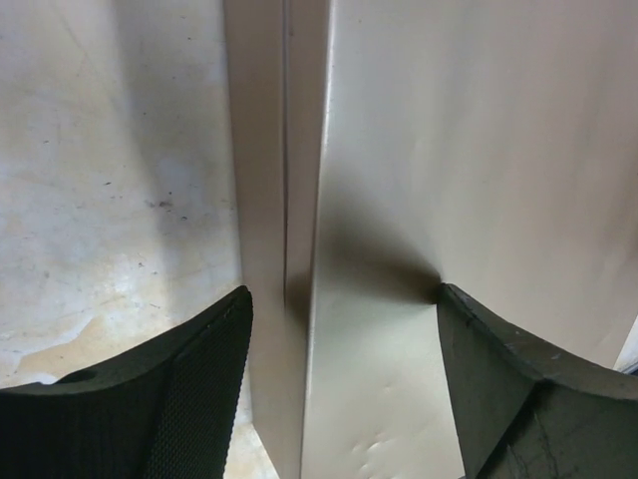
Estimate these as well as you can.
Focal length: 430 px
what is distance of pixel (122, 155) to the camera -> 0.146 m
Give the depth of pixel (435, 409) relative to the camera. -> 0.169 m
What's the camera's distance to pixel (471, 256)? -> 0.140 m
